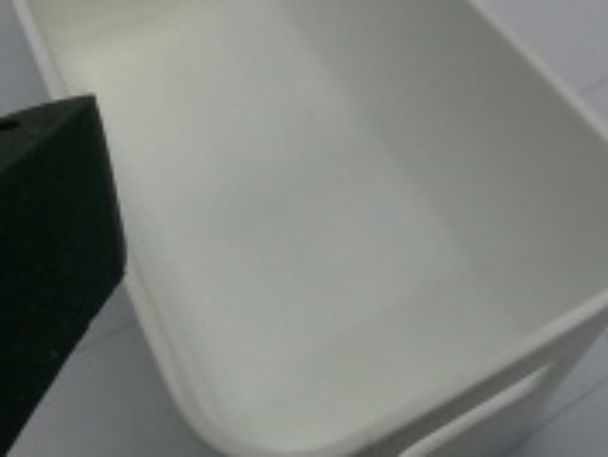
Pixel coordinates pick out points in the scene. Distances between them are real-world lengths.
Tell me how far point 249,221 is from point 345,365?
0.060m

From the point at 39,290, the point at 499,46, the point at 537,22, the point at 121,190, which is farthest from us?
the point at 537,22

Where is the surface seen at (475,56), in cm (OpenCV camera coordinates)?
(4.2, -4.3, 17.8)

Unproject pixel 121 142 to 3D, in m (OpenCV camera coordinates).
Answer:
(-0.062, -0.030, 0.272)

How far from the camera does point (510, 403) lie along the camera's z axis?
0.517 feet

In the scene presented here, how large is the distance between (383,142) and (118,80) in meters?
0.103

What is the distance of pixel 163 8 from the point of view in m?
0.309

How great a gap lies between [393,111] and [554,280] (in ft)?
0.278

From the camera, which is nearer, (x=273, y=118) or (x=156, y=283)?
(x=156, y=283)

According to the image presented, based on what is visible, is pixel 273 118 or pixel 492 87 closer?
pixel 492 87

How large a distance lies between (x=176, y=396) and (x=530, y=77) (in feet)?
0.326

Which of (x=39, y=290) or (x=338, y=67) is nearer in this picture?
(x=39, y=290)

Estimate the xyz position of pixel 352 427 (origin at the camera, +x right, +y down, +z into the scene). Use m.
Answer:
(0.014, 0.055, 0.211)

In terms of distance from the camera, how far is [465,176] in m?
0.210

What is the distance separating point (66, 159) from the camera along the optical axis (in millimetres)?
84

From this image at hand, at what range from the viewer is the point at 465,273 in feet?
0.760

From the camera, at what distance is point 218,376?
8.74 inches

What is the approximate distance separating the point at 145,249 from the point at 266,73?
8.3 centimetres

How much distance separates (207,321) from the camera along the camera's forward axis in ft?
0.762

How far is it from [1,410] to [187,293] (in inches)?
6.42

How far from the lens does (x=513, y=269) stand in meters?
0.205

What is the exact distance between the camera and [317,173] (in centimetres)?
25.9

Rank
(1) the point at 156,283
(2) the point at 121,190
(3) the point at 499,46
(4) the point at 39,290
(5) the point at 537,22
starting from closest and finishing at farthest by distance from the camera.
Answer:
(4) the point at 39,290, (3) the point at 499,46, (1) the point at 156,283, (2) the point at 121,190, (5) the point at 537,22
